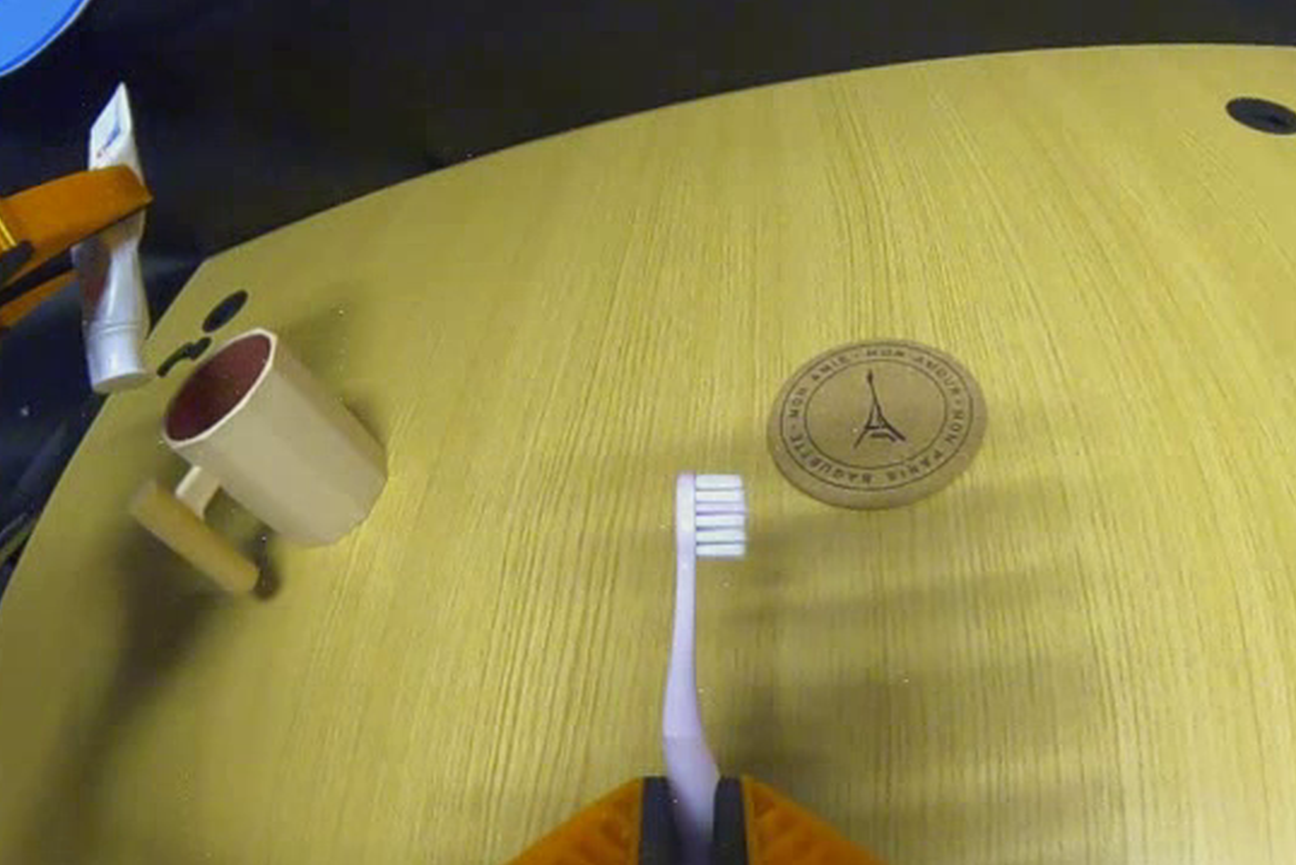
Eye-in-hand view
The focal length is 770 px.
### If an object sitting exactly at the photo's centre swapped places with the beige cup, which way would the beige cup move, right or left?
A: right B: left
A: right

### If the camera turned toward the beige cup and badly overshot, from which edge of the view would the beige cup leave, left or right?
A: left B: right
B: right

